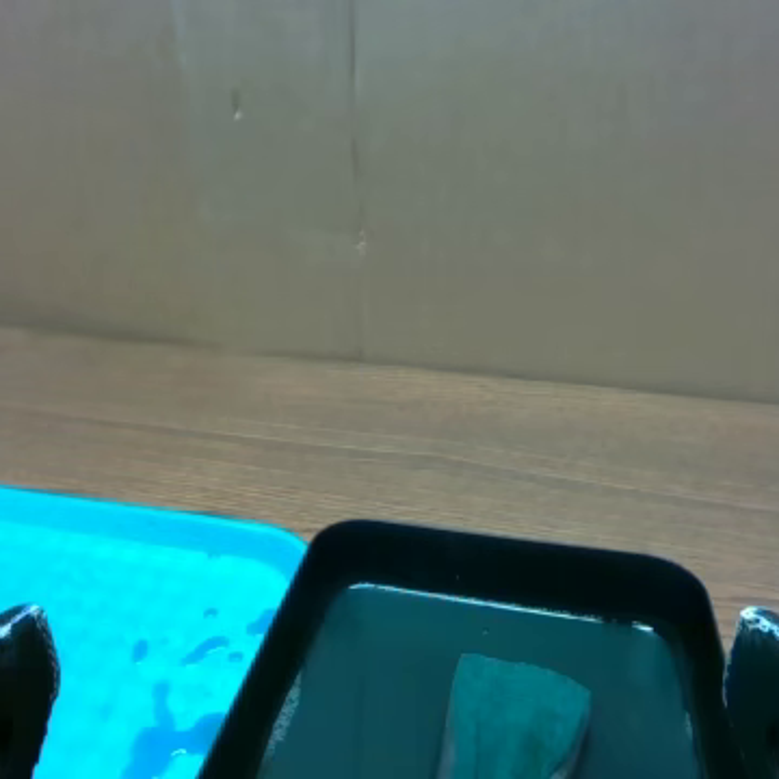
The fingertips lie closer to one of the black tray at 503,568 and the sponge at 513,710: the sponge.
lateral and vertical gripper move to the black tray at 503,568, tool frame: Right 0.056 m, down 0.157 m.
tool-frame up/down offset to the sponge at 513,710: Down 0.151 m.
